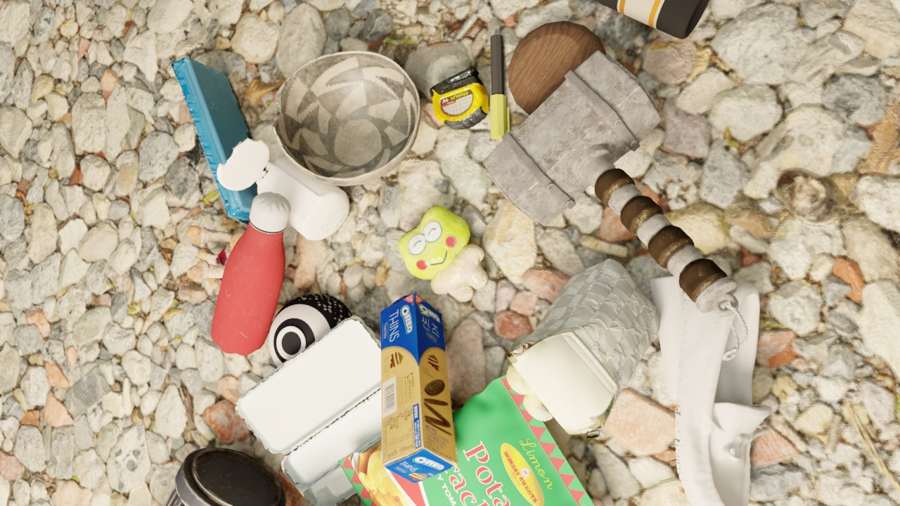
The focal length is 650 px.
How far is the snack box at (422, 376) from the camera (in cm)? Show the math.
Edges: (414, 293), (419, 481)
Actual size ~ 20.8 cm
Size in pixels = sqrt((419 - 414)**2 + (481 - 293)**2) = 188 px
Distance from the camera = focal length * actual size / size in pixels = 650 * 20.8 / 188 = 71.9 cm
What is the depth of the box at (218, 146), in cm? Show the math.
Edges: (186, 57), (247, 222)
Actual size ~ 23.6 cm
Size in pixels = sqrt((247 - 186)**2 + (222 - 57)**2) = 176 px
Distance from the camera = focal length * actual size / size in pixels = 650 * 23.6 / 176 = 87.2 cm
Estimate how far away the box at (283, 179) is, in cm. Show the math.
Edges: (230, 155), (341, 224)
Actual size ~ 16.1 cm
Size in pixels = sqrt((341 - 230)**2 + (224 - 155)**2) = 131 px
Distance from the camera = focal length * actual size / size in pixels = 650 * 16.1 / 131 = 79.9 cm
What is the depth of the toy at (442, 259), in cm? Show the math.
Edges: (419, 222), (485, 286)
Actual size ~ 11.0 cm
Size in pixels = sqrt((485 - 419)**2 + (286 - 222)**2) = 92 px
Distance from the camera = focal length * actual size / size in pixels = 650 * 11.0 / 92 = 77.7 cm
